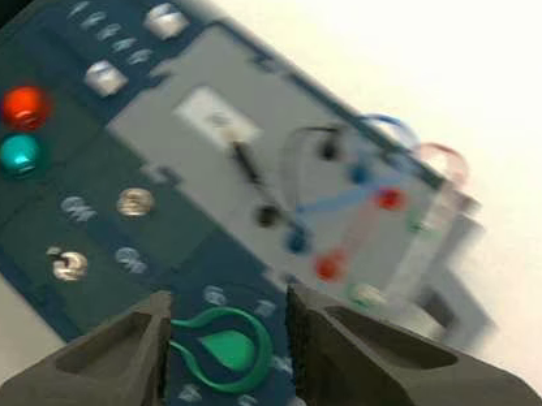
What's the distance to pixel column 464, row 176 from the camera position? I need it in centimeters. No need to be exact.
Its depth is about 43 cm.
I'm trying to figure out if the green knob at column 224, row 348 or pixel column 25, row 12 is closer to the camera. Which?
The green knob at column 224, row 348 is closer.
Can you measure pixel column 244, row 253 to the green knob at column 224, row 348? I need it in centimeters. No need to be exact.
They're about 5 cm apart.
